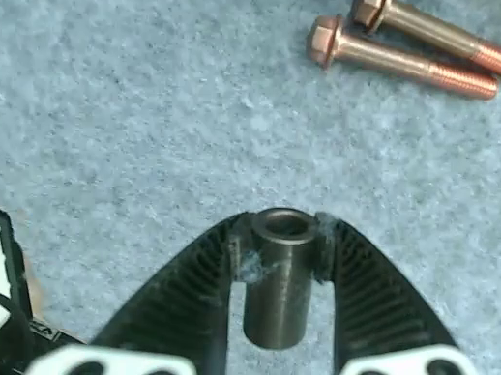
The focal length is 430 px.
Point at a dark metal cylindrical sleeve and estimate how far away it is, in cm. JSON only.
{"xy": [278, 300], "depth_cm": 11.3}
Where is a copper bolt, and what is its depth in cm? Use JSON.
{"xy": [376, 8], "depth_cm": 14.9}
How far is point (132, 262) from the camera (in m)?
0.203
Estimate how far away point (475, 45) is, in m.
0.159
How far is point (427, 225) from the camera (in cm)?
19.4
